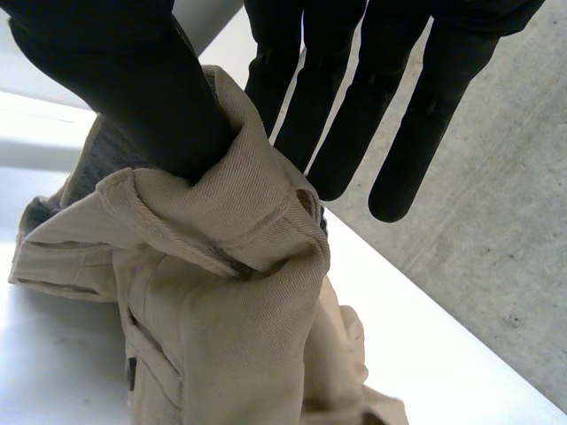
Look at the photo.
Input: What distance is point (501, 99) from the camera at?
Output: 67.2 centimeters from the camera.
Input: Depth ordering question: point (402, 227) in front of point (498, 279) relative to the camera? Answer yes or no.
Output: no
Input: Based on this photo, what's the distance between point (402, 227) and point (33, 394)?
Output: I'd say 72.3 centimeters.
Input: hey which is further back, point (33, 394) or point (446, 190)
Output: Point (446, 190), it's more distant.
